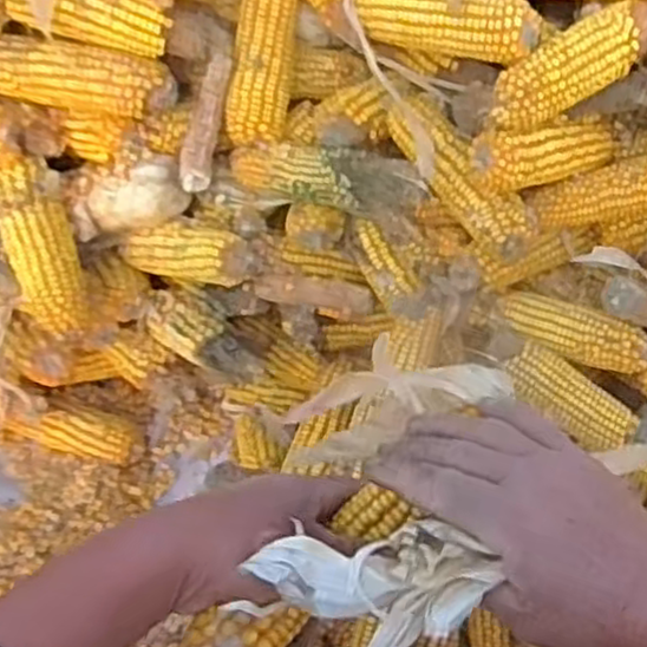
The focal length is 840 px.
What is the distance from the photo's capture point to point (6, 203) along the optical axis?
813 mm

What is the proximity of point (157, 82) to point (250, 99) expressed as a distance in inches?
3.03

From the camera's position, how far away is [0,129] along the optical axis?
31.41 inches

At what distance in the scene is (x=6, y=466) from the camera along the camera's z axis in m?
0.990

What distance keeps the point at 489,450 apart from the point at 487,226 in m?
0.382

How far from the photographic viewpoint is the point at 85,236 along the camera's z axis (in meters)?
0.838

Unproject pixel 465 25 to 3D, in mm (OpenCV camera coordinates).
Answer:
(112, -222, 650)

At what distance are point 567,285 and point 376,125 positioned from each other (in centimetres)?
22.8

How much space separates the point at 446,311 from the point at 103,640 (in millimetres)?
475

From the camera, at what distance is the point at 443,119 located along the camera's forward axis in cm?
73.4

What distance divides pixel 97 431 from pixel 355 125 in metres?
0.437

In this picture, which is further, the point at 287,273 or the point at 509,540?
the point at 287,273

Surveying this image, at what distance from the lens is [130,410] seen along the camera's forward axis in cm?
98.3

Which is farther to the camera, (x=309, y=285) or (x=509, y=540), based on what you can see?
(x=309, y=285)

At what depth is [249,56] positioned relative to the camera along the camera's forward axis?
2.533ft

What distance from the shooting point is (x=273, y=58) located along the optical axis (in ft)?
2.543

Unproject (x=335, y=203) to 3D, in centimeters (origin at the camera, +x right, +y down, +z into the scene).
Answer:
(1.7, -10.3, 76.4)

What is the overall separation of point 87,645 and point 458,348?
0.490 m

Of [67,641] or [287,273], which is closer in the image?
[67,641]

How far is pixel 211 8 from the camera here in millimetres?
816

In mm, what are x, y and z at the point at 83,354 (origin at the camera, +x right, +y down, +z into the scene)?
(-241, 38, 947)
